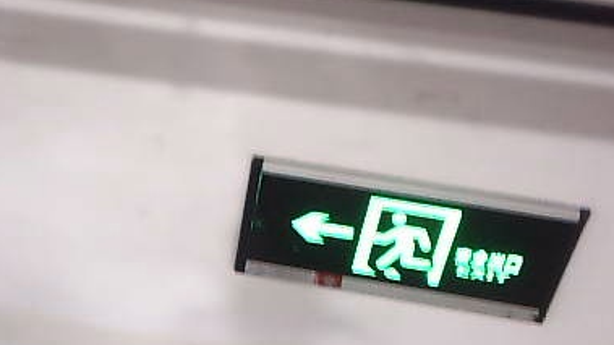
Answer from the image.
the exit sign at (x=452, y=247) maximum length: 368mm
the exit sign at (x=452, y=247) depth estimate: 844mm
